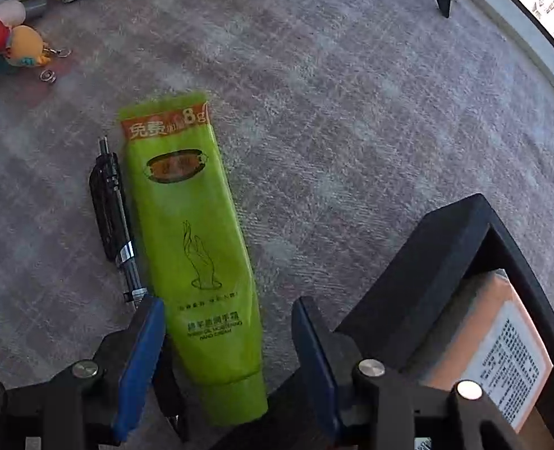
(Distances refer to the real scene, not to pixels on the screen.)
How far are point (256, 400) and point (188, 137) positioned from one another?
0.121m

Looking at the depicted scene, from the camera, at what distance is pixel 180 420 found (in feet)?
0.433

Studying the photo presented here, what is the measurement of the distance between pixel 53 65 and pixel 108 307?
0.138 meters

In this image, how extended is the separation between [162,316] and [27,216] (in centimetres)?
9.5

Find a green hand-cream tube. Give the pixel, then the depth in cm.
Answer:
(193, 244), 14.1 cm

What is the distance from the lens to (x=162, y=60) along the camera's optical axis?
165 mm

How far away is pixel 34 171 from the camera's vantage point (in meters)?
0.140

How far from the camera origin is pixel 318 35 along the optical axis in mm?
190

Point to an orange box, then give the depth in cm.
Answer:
(500, 345), 12.5 cm

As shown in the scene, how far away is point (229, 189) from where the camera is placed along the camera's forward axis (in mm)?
161

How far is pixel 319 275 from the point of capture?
0.541 ft

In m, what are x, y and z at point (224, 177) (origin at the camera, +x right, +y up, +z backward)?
(-0.023, 0.021, -0.153)

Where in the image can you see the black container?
(523, 266)

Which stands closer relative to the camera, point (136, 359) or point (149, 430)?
point (136, 359)

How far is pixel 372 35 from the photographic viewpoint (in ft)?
0.658

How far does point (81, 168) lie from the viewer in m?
0.147

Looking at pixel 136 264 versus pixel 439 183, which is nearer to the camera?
pixel 136 264

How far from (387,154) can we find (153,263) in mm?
135

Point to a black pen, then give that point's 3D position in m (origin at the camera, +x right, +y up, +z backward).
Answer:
(117, 216), at (-0.069, 0.004, -0.139)

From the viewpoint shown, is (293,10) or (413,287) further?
(293,10)

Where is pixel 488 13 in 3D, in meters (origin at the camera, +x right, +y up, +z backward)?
(0.215, 0.197, -0.242)
